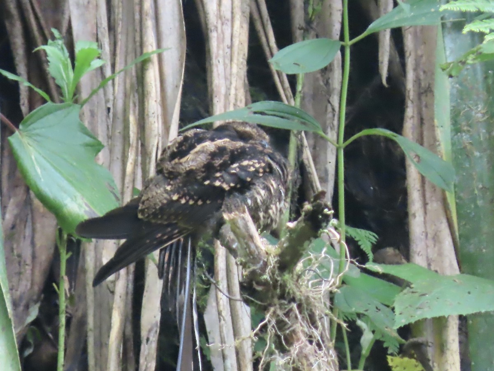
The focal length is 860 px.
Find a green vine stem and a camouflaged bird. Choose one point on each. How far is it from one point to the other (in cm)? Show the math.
Green vine stem: pixel (293, 151), depth ≈ 80.6 cm
Camouflaged bird: pixel (196, 195), depth ≈ 61.9 cm
Offset across the image ≈ 8.8 cm
Depth offset = 80.6 - 61.9 = 18.7 cm
Total distance = √(offset across the image² + depth offset²) = √(8.8² + 18.7²) = 20.7 cm
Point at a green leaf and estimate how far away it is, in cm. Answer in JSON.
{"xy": [268, 117], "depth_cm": 61.6}
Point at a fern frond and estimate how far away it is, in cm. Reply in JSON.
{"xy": [363, 239], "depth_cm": 71.7}
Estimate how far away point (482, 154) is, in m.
0.666
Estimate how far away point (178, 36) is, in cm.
73.5
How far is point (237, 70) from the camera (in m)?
0.752
